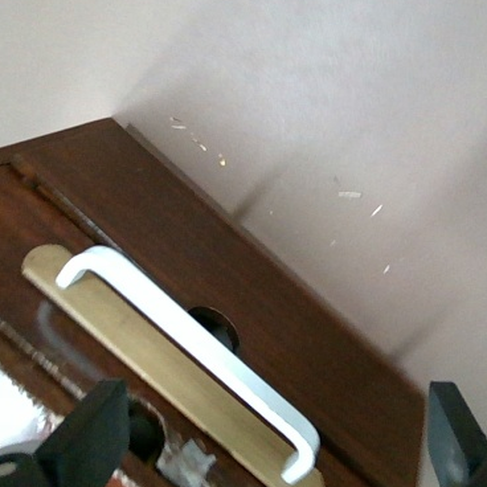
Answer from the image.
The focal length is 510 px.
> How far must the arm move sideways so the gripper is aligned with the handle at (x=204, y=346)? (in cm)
left 4.3
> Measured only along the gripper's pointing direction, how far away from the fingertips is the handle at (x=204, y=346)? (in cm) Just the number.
9.1
